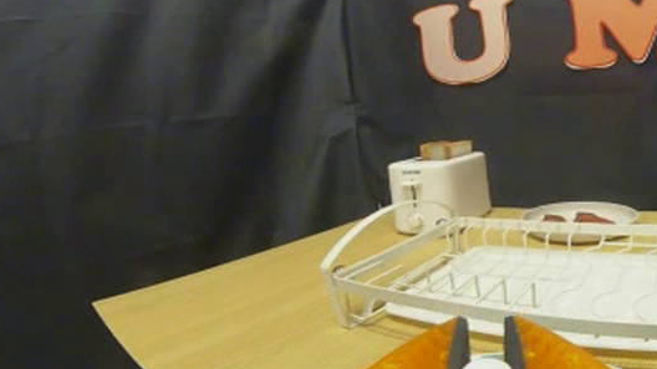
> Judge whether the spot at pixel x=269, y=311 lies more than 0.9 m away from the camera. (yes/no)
no
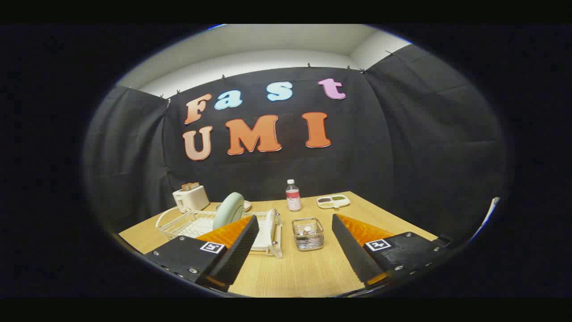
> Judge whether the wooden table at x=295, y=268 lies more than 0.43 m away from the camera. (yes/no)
no
